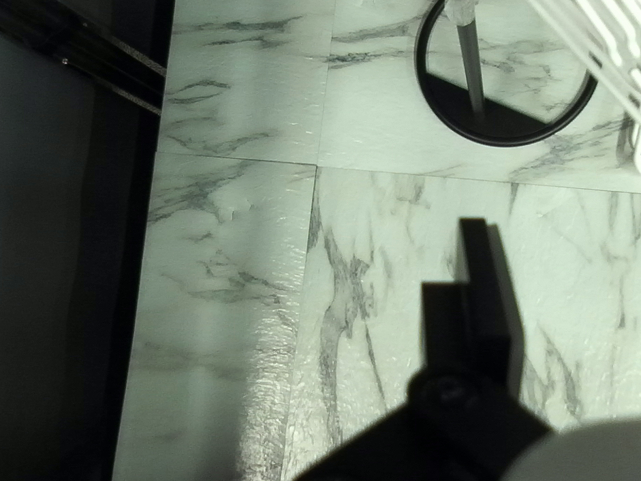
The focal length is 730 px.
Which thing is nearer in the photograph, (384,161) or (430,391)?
(430,391)

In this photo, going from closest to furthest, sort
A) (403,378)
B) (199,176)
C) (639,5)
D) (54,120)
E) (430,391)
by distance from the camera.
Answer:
(430,391) → (639,5) → (403,378) → (199,176) → (54,120)

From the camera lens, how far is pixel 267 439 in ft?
2.193

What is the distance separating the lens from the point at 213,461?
26.72 inches

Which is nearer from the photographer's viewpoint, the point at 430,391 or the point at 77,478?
the point at 430,391

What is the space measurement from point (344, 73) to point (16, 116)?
298 mm

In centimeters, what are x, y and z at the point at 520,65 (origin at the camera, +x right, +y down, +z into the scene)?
(17.4, -15.2, 64.2)

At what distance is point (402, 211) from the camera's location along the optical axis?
657 millimetres

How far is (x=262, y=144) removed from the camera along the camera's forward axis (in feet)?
2.280

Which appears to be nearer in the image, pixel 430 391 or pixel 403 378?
pixel 430 391

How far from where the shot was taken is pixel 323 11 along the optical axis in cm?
69.3

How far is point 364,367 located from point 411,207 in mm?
147

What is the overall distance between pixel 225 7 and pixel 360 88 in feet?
0.499

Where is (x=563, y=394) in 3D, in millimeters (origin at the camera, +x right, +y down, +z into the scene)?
(204, 129, 608)

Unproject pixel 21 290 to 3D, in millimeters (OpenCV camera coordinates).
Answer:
(-274, 47, 724)

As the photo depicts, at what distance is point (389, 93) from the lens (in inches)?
26.37

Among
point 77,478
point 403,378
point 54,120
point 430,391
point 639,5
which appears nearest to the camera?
point 430,391

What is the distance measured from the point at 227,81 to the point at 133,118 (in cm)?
22.9

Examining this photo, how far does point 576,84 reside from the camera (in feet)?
2.060

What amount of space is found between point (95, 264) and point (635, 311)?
1.824 feet

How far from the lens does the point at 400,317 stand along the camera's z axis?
2.128 ft

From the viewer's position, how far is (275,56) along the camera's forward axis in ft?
2.298

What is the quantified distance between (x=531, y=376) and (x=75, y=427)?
0.484m
